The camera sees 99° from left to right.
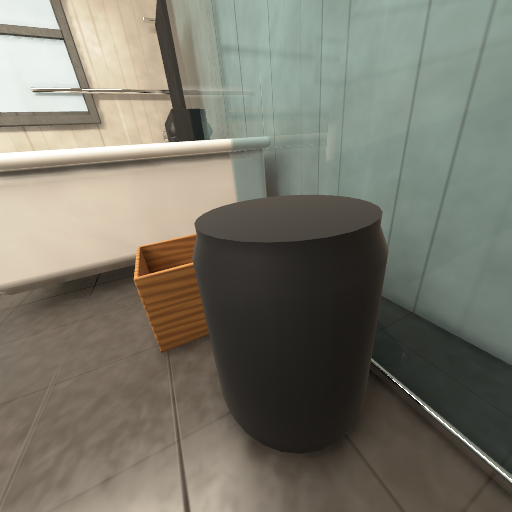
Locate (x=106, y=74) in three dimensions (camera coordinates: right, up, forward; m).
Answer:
(-1.470, 1.785, 2.118)

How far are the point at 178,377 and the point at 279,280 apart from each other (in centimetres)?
49.1

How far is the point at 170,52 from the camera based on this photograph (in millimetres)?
1768

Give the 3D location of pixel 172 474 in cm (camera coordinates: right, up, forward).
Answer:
(-15.2, -39.9, 39.3)

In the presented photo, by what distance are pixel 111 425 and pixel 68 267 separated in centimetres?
69.1

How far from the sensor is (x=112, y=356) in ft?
2.160

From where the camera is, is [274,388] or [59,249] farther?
[59,249]

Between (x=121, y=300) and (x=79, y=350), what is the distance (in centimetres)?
27.0

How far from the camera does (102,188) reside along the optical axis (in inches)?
33.33

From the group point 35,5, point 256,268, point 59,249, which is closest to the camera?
point 256,268

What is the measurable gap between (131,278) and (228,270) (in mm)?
1047

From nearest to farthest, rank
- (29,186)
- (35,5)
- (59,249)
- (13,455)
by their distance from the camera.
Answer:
(13,455) < (29,186) < (59,249) < (35,5)

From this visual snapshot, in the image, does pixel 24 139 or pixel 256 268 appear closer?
pixel 256 268

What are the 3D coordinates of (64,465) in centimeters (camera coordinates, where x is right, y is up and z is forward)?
(-37.4, -40.9, 42.0)

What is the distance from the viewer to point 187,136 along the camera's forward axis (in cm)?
154.6

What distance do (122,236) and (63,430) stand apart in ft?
2.205

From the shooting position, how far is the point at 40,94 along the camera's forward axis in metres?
1.951

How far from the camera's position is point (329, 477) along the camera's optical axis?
370 millimetres

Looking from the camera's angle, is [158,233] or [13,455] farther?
[158,233]

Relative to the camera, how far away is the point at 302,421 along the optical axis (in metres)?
0.353

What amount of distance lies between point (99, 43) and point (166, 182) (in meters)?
2.281

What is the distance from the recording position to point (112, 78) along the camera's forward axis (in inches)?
84.46

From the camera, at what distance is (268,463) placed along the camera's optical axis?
1.294 ft
